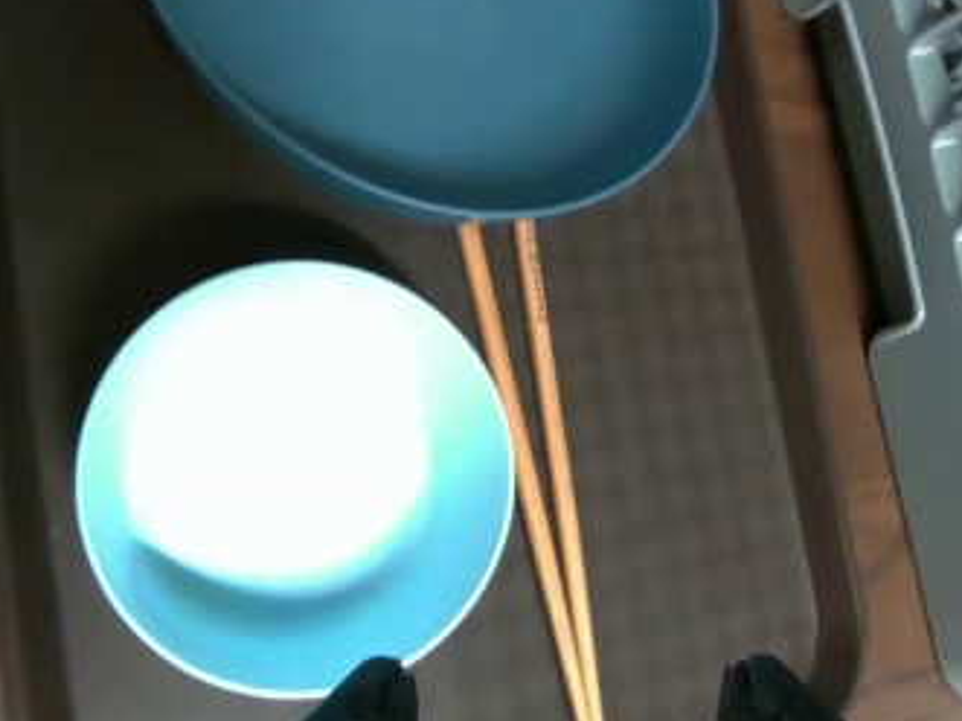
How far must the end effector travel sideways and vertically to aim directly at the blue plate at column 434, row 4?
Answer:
Left 47 mm / up 41 mm
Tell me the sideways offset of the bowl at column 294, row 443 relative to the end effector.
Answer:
Left 85 mm
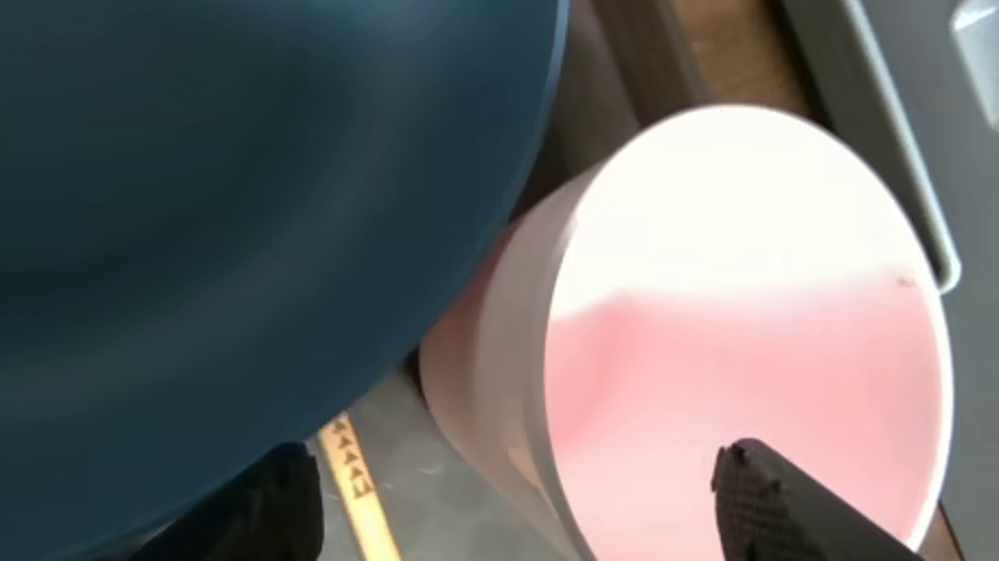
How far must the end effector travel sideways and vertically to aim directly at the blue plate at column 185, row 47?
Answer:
Left 70 mm / up 40 mm
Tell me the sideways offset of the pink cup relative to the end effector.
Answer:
Right 39 mm
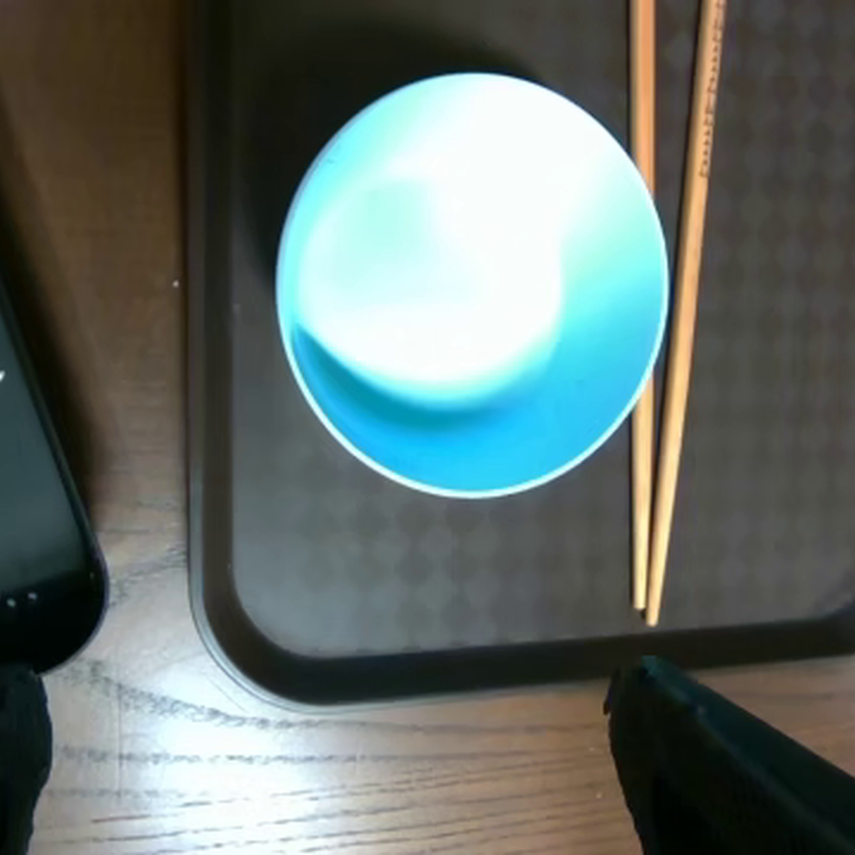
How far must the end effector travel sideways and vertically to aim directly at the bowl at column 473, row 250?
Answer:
Right 52 mm / up 11 mm
